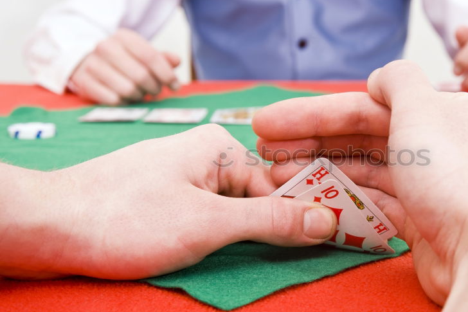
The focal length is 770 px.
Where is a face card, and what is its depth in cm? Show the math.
Position in the image: (347, 184)
Edges: (299, 173), (396, 229)
Span in pixels = √((396 − 299)² + (229 − 173)²) = 112 px
Actual span ≈ 6.0 cm
Depth = focal length × actual span ÷ span in pixels = 770 × 6.0 ÷ 112 = 41.2 cm
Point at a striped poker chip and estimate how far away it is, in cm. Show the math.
Position in the image: (31, 130)
Edges: (8, 130), (55, 130)
Span in pixels = 55 − 8 = 47 px
Actual span ≈ 3.5 cm
Depth = focal length × actual span ÷ span in pixels = 770 × 3.5 ÷ 47 = 57.3 cm
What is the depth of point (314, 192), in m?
0.414
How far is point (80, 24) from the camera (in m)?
0.763
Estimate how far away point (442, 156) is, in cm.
35.9
